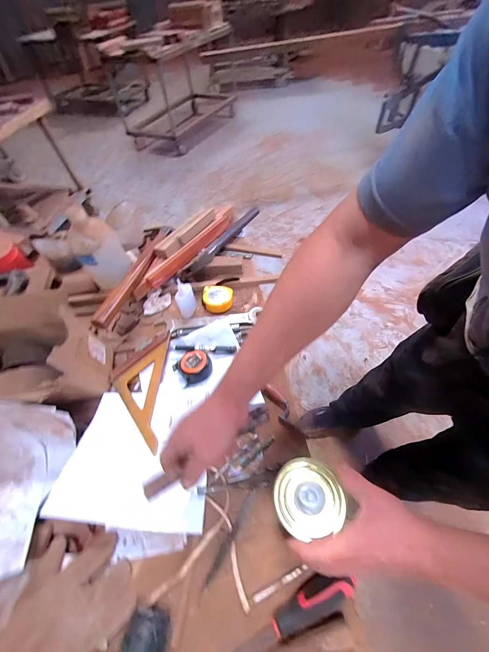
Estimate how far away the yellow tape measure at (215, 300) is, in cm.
63.6
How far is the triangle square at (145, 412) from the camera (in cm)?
50.4
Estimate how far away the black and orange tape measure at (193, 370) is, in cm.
52.8
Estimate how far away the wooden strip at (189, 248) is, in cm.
67.8
